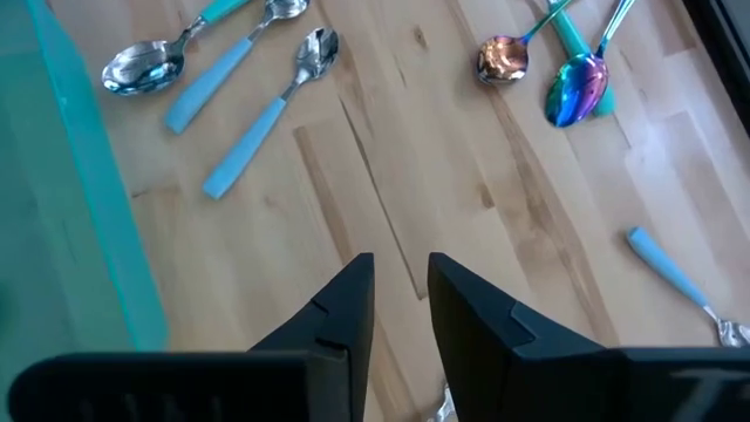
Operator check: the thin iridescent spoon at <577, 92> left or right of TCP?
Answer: right
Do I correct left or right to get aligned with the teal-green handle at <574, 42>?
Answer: right
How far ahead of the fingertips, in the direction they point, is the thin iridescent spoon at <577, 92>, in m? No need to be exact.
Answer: approximately 0.24 meters
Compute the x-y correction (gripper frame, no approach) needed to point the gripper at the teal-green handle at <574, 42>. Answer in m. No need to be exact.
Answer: right 0.17 meters, up 0.08 meters
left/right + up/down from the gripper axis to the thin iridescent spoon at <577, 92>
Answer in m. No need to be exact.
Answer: right 0.16 meters, up 0.04 meters
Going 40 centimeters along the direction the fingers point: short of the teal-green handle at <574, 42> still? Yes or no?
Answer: no
